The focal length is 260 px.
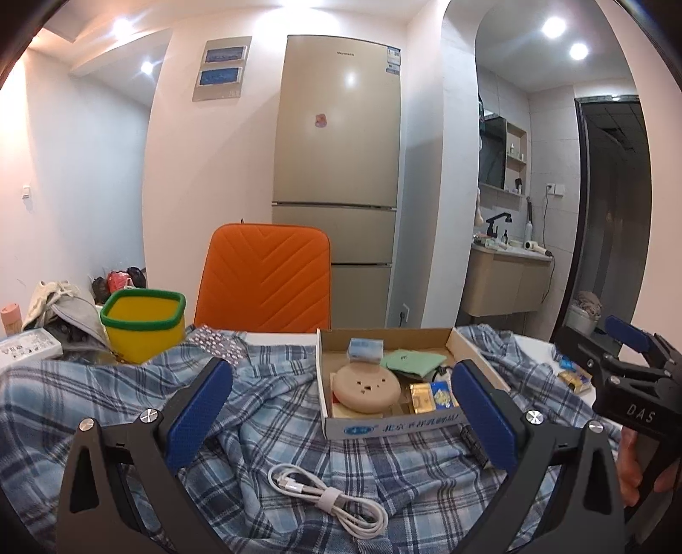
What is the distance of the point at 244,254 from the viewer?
649 millimetres

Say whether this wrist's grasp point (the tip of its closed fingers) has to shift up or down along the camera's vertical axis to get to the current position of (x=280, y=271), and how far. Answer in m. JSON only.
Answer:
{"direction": "up", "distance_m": 0.068}

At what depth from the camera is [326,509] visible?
0.506 ft

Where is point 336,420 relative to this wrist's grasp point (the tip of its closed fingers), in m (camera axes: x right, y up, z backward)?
(-0.003, -0.101, -0.106)

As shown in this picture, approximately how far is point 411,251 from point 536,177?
1.42 meters

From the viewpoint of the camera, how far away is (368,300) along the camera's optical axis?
1.17 meters

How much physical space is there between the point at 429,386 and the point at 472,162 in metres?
1.26

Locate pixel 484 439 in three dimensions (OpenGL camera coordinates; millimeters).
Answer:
(51, -55, -71)

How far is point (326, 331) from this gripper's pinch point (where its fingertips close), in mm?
276

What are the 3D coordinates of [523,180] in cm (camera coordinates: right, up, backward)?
(149.5, 85.1, -162.5)

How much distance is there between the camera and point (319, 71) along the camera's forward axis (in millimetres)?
819

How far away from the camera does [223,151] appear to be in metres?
1.28

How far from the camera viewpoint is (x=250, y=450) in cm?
20.8

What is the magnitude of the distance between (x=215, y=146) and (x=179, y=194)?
363 millimetres

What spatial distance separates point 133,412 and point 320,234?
0.56m

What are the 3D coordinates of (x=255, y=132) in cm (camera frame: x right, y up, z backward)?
(-49.2, 88.1, -128.3)

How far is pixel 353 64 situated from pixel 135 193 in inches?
116.45

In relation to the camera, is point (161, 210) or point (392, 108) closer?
point (392, 108)

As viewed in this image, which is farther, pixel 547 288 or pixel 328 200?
pixel 547 288

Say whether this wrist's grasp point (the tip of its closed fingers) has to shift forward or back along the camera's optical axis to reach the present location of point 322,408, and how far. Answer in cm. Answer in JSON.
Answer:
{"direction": "forward", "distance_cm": 11.5}

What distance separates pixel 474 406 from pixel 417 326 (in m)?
1.38

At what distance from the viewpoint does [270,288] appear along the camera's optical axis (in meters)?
0.65

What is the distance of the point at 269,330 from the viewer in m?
0.66

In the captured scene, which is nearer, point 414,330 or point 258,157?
point 414,330

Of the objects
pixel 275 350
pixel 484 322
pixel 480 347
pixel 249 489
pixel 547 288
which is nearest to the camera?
pixel 249 489

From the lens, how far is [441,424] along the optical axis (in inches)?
10.29

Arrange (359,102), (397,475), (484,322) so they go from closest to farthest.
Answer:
(397,475) → (359,102) → (484,322)
